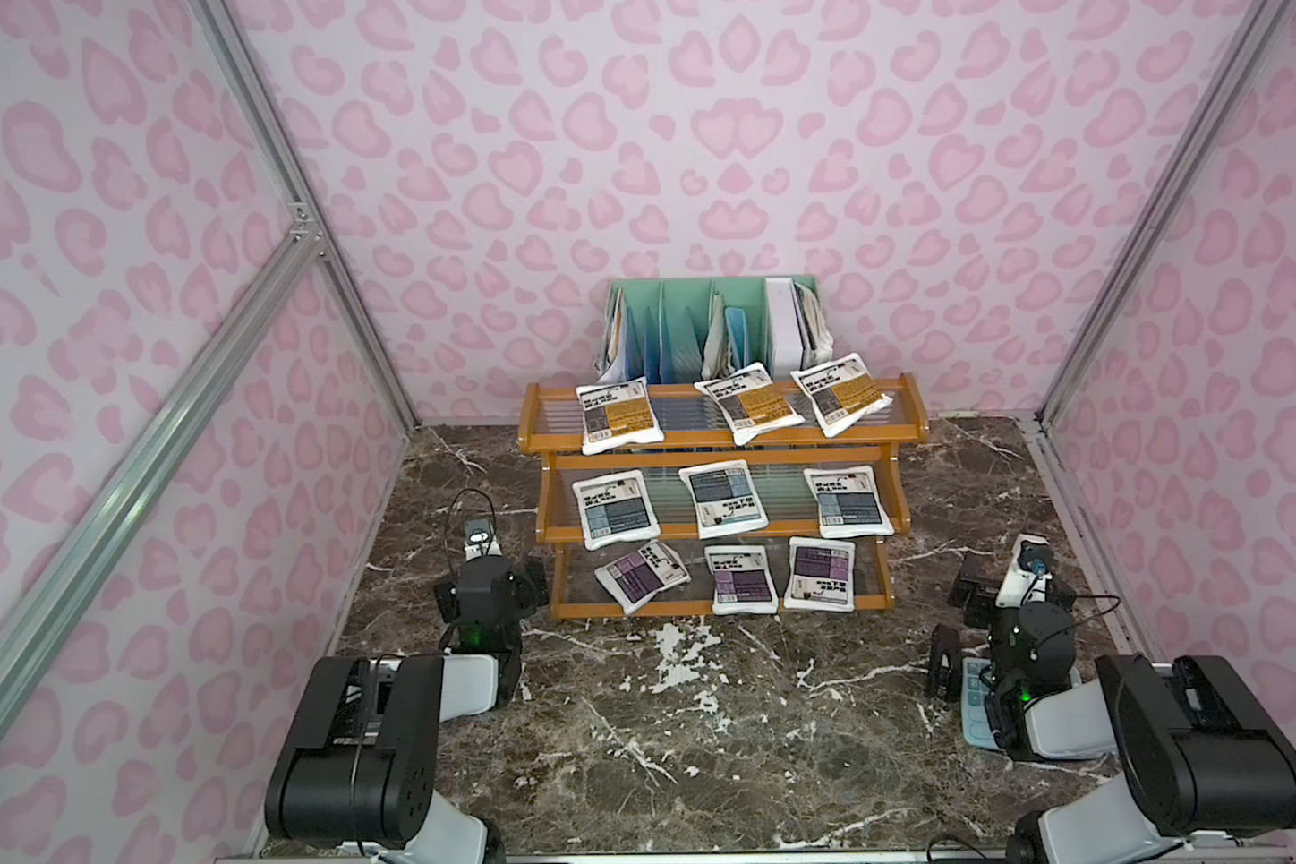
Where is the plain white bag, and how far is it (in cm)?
(635, 578), 98.4 cm
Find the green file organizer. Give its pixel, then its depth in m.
(669, 330), 1.124 m
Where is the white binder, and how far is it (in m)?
(785, 344), 0.964 m
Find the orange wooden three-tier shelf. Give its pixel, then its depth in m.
(743, 496), 0.913 m
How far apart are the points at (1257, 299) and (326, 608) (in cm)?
134.3
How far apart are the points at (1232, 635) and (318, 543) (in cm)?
127.1
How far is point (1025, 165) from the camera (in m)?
0.931
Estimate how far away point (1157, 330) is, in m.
0.999
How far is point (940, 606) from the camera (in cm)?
99.3
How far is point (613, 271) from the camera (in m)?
1.057
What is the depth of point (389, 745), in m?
0.469
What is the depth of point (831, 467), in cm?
95.2
